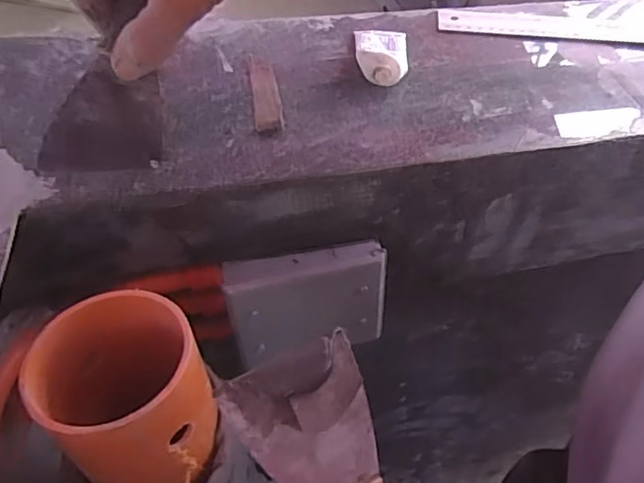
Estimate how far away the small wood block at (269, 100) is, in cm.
42.3
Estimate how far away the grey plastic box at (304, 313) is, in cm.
44.0
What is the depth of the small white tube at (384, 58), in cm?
46.1
